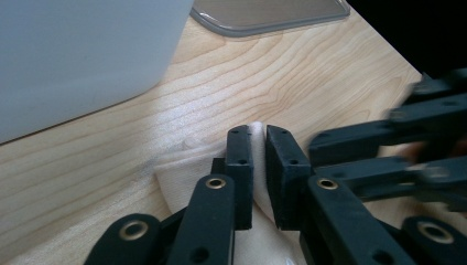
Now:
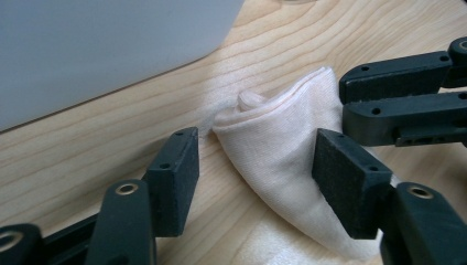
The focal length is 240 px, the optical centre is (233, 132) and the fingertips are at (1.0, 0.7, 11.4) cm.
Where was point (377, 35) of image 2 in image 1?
[316, 71]
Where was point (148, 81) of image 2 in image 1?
[75, 120]
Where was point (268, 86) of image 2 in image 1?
[208, 123]
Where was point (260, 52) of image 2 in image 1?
[202, 88]
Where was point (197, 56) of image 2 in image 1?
[133, 94]
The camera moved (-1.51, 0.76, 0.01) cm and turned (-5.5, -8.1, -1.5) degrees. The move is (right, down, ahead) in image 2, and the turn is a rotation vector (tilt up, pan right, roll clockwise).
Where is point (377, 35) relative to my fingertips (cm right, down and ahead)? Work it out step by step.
In image 1: (316, 71)
Lens distortion: small, but the parallax is too slight for a reliable depth
Depth by eye ≈ 21.9 cm
Right of the camera = (x - centre x) × depth / focal length = (377 - 233) × 21.9 / 240 = 13.1 cm
Down from the camera = (y - centre y) × depth / focal length = (35 - 132) × 21.9 / 240 = -8.9 cm
From the fingertips = (right, down, depth) - fingertips = (13.1, -8.9, 21.9) - (1.0, 0.7, 11.4) = (12.1, -9.6, 10.5) cm
Would the fingertips close on that exact spot? no
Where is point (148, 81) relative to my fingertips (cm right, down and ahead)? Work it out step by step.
In image 1: (75, 120)
Lens distortion: small
Without the rotation = (75, 120) rotated by (5.5, 8.1, 1.5) degrees = (119, 95)
Parallax in x = 119 - 148 = -29 px
Pixels from centre = 119 - 233 = -114 px
Depth = (focal length × move right - pixels from centre × move ahead) / parallax = (240 × (-1.51) - (-114) × 0.01) / (-29) = (-362.4 - (-1.14)) / (-29) = -361.26 / (-29) = 12.5 cm
Right of the camera = (x - centre x) × depth / focal length = (148 - 233) × 12.5 / 240 = -4.4 cm
Down from the camera = (y - centre y) × depth / focal length = (81 - 132) × 12.5 / 240 = -2.7 cm
From the fingertips = (right, down, depth) - fingertips = (-4.4, -2.7, 12.5) - (1.0, 0.7, 11.4) = (-5.4, -3.4, 1.1) cm
Would the fingertips close on that exact spot? no
